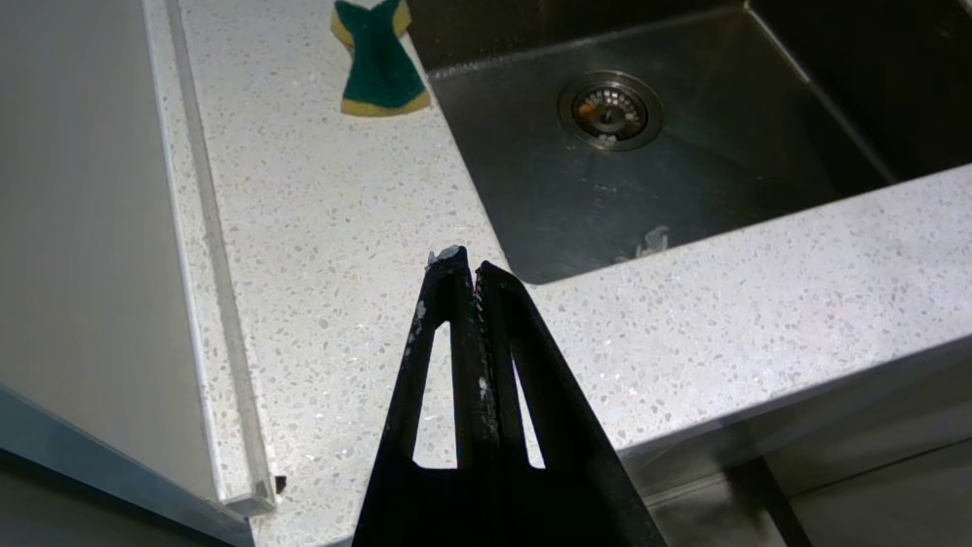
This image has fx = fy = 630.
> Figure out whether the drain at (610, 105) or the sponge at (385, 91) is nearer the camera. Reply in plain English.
Between the sponge at (385, 91) and the drain at (610, 105), the one closer to the camera is the sponge.
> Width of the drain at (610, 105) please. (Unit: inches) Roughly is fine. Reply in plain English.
The drain at (610, 105) is approximately 5 in in width.
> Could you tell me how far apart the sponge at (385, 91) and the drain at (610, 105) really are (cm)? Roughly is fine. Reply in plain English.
A straight line from the sponge at (385, 91) to the drain at (610, 105) would be 41 cm long.
